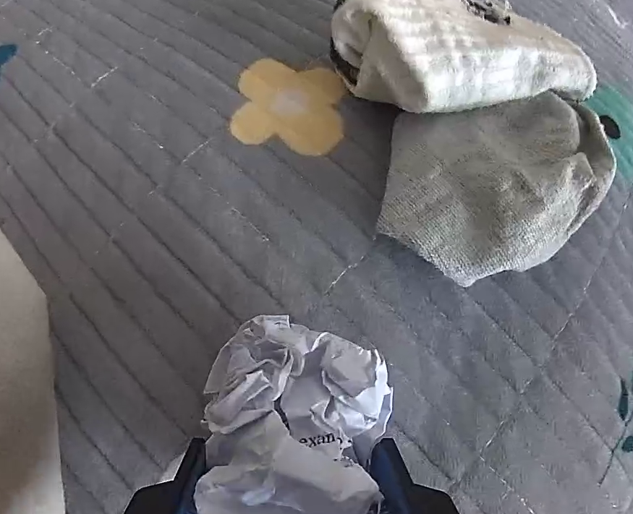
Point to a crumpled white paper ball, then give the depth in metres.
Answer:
(294, 447), 0.093 metres

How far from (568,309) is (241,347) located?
0.120m

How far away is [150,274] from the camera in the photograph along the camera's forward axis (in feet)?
0.468

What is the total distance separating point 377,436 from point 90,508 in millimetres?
94

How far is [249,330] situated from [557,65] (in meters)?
0.139

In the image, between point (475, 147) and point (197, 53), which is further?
point (197, 53)

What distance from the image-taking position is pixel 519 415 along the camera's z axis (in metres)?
0.133

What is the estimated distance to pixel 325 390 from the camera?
0.108 m

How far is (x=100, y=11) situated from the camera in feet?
0.655

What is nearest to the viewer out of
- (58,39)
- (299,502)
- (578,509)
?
(299,502)

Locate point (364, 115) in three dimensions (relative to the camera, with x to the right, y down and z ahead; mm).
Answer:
(19, -57, 171)

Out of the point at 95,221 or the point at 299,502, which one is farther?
the point at 95,221

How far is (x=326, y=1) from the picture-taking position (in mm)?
205

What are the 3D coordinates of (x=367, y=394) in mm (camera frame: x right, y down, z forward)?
(13, 34, 109)

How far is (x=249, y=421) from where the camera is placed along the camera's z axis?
10.1 centimetres

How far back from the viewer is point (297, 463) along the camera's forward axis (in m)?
0.090

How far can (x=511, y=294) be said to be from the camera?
5.89 inches

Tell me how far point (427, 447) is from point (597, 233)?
11.7cm
